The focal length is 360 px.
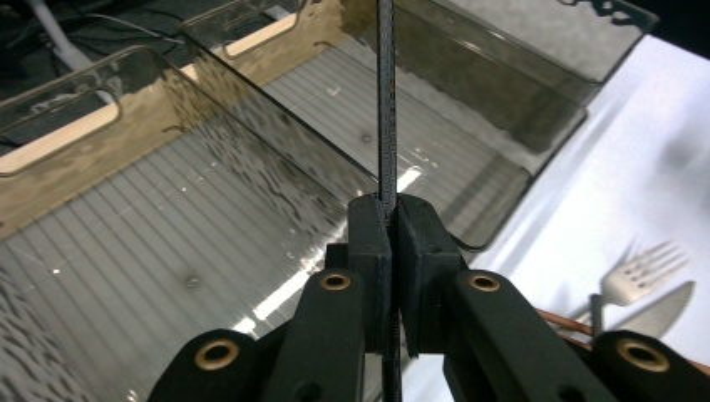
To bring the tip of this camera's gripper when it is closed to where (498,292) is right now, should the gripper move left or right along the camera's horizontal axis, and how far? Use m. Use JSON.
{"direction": "right", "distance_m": 0.017}

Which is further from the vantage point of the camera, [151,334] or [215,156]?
[215,156]

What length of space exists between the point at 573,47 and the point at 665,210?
0.586ft

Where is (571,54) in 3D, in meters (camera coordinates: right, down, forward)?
(0.221, -0.149, 0.367)

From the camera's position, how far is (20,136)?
0.754 ft

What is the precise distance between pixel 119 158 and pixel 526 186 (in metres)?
0.29

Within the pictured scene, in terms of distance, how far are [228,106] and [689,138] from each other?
43.3 cm

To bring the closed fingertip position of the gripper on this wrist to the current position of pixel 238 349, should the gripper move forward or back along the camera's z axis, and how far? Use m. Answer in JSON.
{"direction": "back", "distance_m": 0.057}

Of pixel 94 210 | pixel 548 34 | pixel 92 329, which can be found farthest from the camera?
pixel 548 34

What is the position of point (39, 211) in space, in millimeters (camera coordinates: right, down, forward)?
(-220, 8, 251)

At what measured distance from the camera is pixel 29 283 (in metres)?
0.23

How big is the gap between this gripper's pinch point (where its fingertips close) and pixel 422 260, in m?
0.04

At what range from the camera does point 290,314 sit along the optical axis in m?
0.23

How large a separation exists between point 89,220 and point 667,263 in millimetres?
427

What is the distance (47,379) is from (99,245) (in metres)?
0.09

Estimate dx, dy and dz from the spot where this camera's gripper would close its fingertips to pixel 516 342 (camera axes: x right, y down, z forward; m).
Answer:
(0.015, 0.014, -0.059)

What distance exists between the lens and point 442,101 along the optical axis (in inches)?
13.11

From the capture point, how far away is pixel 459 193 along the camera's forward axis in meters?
0.29

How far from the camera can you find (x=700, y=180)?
12.87 inches

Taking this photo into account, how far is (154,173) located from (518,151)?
0.29 meters

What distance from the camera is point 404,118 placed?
33.4cm

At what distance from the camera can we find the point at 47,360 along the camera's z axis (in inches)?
7.39

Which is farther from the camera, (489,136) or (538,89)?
(489,136)

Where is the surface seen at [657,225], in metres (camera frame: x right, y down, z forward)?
(0.248, 0.020, 0.295)

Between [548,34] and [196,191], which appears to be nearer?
[196,191]

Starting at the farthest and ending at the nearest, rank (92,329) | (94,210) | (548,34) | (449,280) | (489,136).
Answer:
(548,34) > (489,136) > (94,210) > (92,329) > (449,280)

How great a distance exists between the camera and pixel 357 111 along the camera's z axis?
1.090ft
